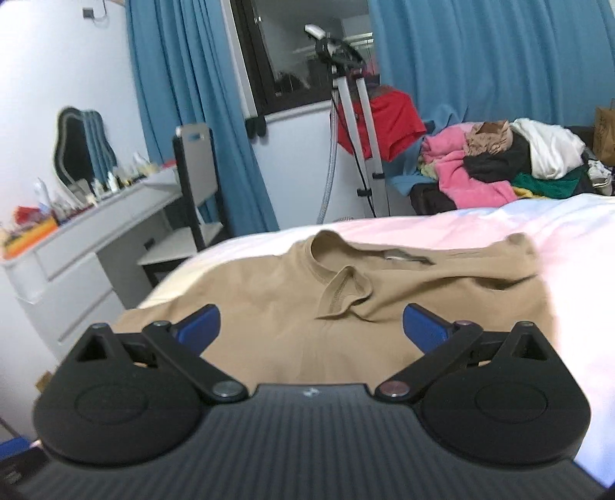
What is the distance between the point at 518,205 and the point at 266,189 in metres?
1.478

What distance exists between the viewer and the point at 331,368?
0.217 meters

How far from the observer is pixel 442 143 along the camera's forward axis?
1077 mm

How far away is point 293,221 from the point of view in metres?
1.767

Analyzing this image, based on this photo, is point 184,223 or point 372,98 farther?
point 184,223

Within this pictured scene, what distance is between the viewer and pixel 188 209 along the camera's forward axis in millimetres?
1132

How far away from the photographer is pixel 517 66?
97.7 centimetres

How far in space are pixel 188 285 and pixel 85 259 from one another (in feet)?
2.568

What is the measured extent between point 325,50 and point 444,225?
642mm

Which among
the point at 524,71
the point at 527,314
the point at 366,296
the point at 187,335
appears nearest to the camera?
the point at 187,335

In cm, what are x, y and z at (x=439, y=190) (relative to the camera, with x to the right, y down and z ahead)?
(48.6, -19.3, 102.0)

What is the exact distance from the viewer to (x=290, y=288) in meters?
0.337

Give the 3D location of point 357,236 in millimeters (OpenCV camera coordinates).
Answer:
(65, -7, 420)

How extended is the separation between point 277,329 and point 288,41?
1688mm

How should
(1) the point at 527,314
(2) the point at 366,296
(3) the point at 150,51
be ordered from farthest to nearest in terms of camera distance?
(3) the point at 150,51, (2) the point at 366,296, (1) the point at 527,314

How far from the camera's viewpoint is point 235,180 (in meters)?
1.597

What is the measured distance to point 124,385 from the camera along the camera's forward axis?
0.162 ft

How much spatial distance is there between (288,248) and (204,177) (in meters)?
1.005

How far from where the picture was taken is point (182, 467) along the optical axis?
0.035 m

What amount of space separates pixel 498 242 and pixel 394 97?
0.914 m

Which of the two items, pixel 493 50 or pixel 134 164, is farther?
pixel 134 164

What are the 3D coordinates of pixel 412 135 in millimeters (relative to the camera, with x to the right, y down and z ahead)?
(387, -412, 1025)
